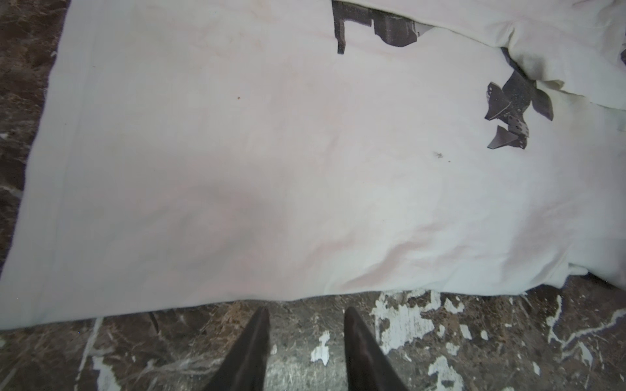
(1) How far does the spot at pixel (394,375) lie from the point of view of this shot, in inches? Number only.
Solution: 2.4
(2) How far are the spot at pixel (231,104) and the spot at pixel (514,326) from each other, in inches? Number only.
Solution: 12.6
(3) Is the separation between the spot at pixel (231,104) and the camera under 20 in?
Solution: yes
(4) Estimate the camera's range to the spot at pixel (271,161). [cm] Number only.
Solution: 17.6
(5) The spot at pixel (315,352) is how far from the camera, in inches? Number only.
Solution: 6.3
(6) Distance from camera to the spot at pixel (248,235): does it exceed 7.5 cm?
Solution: yes
